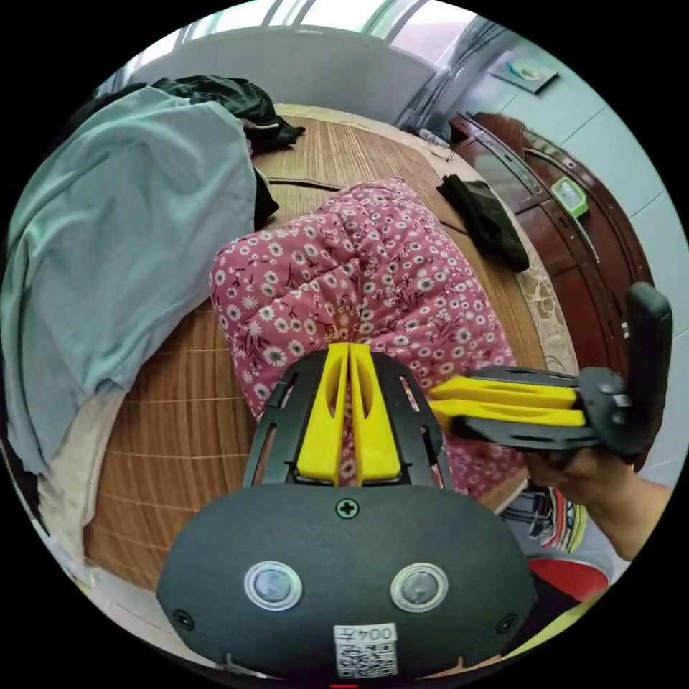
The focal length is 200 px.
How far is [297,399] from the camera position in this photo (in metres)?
0.085

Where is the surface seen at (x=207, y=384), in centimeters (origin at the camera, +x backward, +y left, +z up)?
(-20.2, 16.2, -3.8)

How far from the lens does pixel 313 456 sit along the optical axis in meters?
0.064

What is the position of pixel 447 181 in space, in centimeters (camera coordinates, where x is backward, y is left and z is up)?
(-49.4, -34.4, 57.6)

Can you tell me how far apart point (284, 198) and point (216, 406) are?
1.200 feet

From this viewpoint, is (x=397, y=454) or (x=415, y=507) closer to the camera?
(x=415, y=507)

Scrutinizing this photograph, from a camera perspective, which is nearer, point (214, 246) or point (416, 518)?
point (416, 518)

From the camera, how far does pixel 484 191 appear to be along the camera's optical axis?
0.544 meters

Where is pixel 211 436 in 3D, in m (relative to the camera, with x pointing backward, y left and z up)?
(-0.187, 0.153, -0.096)

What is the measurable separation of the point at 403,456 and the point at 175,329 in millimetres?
281

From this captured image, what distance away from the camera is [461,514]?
41mm

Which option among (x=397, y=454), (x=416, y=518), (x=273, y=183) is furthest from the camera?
(x=273, y=183)

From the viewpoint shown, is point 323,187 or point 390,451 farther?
point 323,187

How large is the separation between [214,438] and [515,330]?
0.692 meters

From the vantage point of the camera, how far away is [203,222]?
175 mm

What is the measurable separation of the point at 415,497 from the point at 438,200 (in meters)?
0.741

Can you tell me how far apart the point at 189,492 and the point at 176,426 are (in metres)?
0.080

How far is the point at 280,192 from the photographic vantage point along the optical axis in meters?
0.306

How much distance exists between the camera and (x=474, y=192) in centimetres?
51.4

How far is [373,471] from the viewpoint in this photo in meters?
0.061

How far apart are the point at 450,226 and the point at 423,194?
13.5cm

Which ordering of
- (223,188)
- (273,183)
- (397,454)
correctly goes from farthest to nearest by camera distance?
(273,183) > (223,188) > (397,454)

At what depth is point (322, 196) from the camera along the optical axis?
0.337 m
